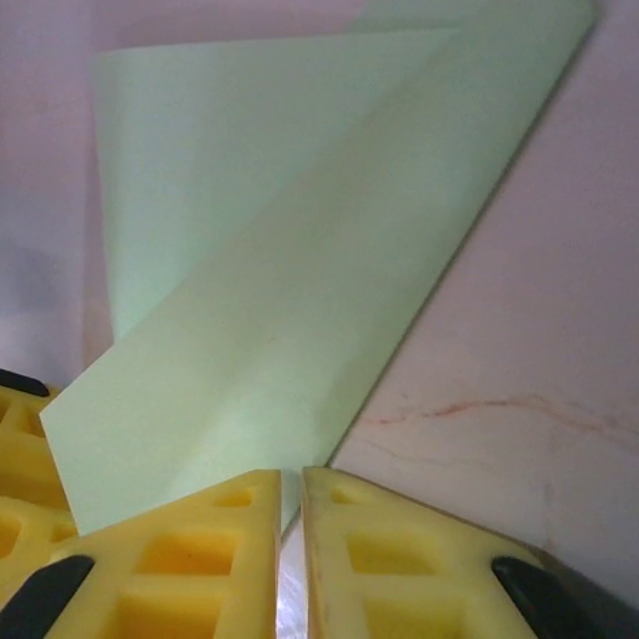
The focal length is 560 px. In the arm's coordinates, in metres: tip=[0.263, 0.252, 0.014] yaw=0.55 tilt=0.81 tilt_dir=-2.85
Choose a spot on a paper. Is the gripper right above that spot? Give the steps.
Paper: at (247, 374)
Going straight down, the gripper lands at: (293, 495)
Error right in the picture ≈ -0.010 m
Error up in the picture ≈ 0.019 m
Picture right, in the arm's axes = (cos(yaw), sin(yaw)) = (cos(0.55), sin(0.55)) = (0.853, 0.523)
Picture up, in the arm's axes = (-sin(yaw), cos(yaw)) = (-0.523, 0.853)
Move = error right * picture right + error up * picture up = -0.010 * (0.853, 0.523) + 0.019 * (-0.523, 0.853) = (-0.018, 0.011) m
New position = tip + move = (0.263, 0.252) + (-0.018, 0.011) = (0.245, 0.263) m
Distance to move = sqrt((-0.018)^2 + 0.011^2) = 0.021 m
Lined up (within 0.02 m)? 0.021 >= 0.02, so no
